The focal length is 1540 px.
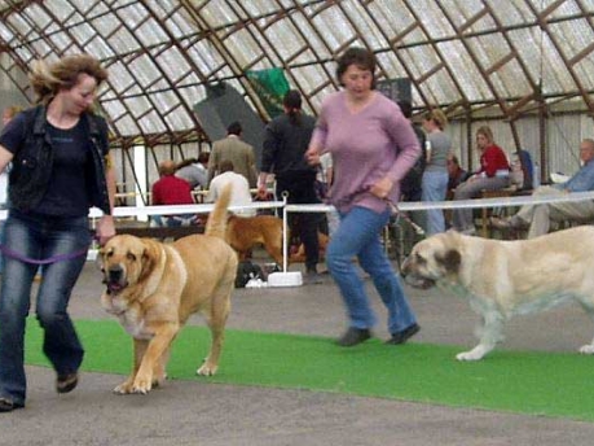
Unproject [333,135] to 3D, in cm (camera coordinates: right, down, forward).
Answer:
(23, -55, 977)

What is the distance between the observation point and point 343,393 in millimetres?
7856

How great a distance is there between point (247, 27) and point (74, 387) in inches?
816

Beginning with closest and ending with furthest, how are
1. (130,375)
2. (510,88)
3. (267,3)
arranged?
1. (130,375)
2. (510,88)
3. (267,3)

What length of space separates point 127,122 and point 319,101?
9420mm

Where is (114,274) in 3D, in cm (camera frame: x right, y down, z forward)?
(-92, 26, 776)

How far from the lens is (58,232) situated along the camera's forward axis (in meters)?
7.70

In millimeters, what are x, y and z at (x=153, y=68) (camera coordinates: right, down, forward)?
(-3089, -3327, 33227)

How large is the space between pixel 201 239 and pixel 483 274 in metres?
1.67

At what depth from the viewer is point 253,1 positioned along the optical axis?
27960 millimetres

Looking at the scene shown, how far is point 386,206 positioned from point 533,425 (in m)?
3.20

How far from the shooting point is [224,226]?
895cm

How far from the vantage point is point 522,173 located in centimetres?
2019

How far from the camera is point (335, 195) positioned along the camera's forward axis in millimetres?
9778

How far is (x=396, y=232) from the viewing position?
58.5 ft

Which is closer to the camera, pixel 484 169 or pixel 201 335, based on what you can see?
pixel 201 335

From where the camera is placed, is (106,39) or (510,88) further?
(106,39)

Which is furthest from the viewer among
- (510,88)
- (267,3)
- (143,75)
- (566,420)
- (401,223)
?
(143,75)

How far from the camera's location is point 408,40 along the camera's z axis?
24.0 metres

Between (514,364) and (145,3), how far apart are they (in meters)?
23.0

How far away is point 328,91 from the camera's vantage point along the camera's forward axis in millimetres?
27010

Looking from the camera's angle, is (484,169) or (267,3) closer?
(484,169)

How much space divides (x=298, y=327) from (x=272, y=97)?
16.7m
